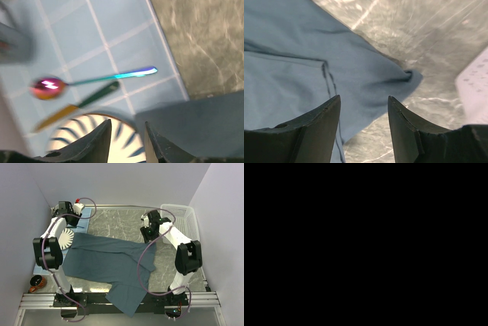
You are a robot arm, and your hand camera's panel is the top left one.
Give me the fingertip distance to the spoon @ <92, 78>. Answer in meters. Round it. About 0.15 m straight-line.
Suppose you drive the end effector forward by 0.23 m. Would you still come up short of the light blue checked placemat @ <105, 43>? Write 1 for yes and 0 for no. 0
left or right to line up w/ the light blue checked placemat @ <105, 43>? Left, no doubt.
